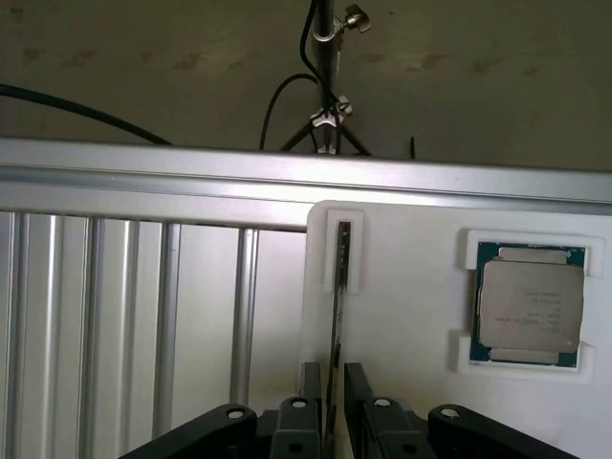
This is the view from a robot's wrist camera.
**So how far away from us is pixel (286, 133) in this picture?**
103.3 centimetres

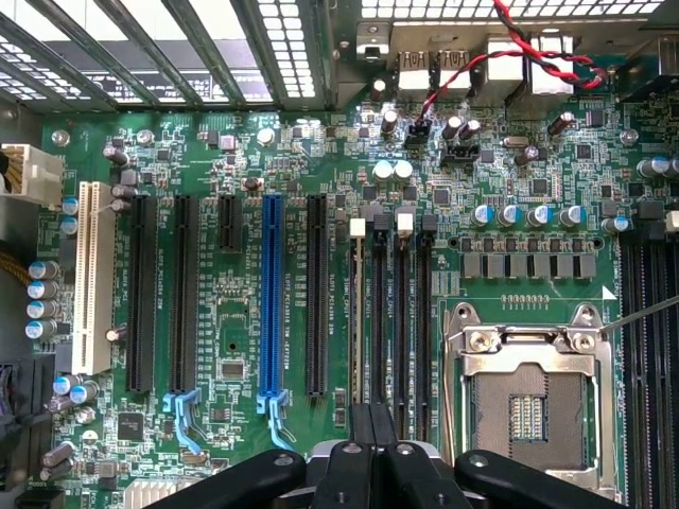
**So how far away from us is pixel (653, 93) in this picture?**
19.0 centimetres

